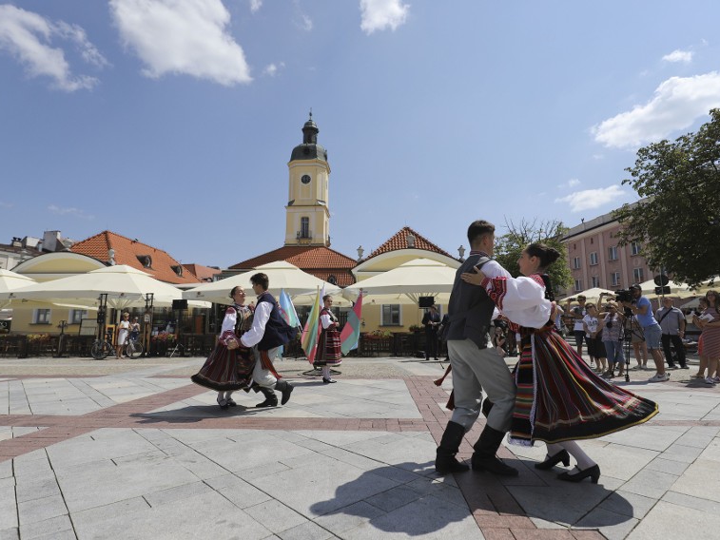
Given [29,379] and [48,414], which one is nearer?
[48,414]

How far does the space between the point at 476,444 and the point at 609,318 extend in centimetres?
771

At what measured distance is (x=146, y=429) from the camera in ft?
13.9

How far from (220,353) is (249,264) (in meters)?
29.7

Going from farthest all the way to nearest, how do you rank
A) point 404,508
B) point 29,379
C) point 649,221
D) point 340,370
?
point 649,221 > point 340,370 > point 29,379 > point 404,508

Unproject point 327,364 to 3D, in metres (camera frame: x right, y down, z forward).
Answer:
(-0.65, 1.90, 8.43)

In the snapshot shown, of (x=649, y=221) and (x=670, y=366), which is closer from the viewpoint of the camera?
(x=670, y=366)

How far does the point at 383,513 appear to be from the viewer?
2284 millimetres

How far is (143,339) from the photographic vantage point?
49.9 feet

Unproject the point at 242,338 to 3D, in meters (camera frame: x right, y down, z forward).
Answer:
(-1.43, 0.84, 5.05)

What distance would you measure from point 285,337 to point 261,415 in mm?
981

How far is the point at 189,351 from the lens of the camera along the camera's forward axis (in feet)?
49.4

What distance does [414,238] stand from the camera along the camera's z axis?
30.3m

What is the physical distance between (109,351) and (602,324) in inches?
590

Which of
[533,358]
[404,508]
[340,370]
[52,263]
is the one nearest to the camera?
[404,508]

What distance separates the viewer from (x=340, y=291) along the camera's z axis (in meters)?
14.4

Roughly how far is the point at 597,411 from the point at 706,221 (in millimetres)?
19658

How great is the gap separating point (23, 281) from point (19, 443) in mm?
16269

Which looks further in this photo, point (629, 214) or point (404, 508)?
point (629, 214)

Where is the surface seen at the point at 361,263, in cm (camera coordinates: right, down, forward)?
(11, -40, 2738)

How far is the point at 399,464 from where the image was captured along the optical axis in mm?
3121

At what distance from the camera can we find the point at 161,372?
9.78 m

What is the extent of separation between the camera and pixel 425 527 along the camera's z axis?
213 centimetres
